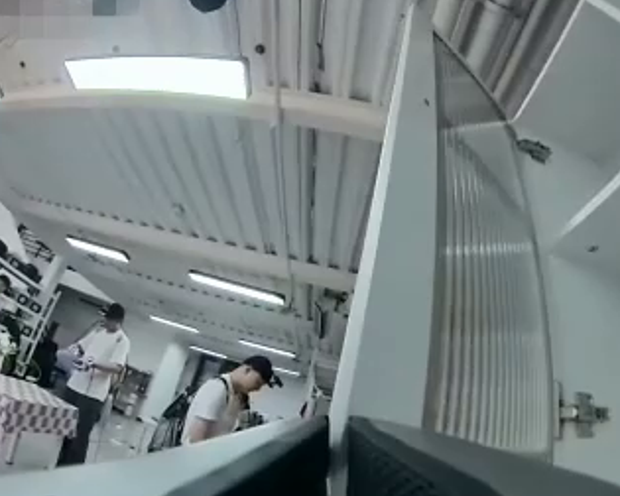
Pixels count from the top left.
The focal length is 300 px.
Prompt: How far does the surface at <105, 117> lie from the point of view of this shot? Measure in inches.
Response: ~89 in

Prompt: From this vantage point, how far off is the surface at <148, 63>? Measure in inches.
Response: ~52 in

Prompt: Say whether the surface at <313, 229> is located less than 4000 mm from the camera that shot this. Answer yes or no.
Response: Yes

